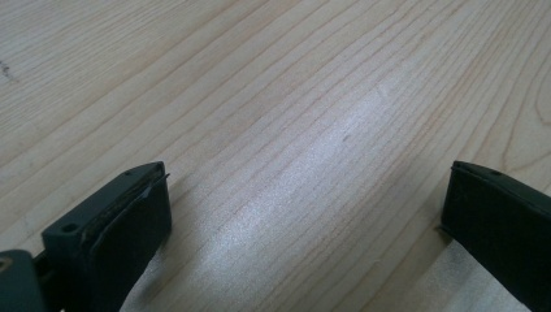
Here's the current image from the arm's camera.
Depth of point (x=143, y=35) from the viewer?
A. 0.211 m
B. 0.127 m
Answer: B
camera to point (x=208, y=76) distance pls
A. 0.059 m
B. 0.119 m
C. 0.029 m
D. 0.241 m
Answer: B
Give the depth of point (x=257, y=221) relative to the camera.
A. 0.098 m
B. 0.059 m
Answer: A
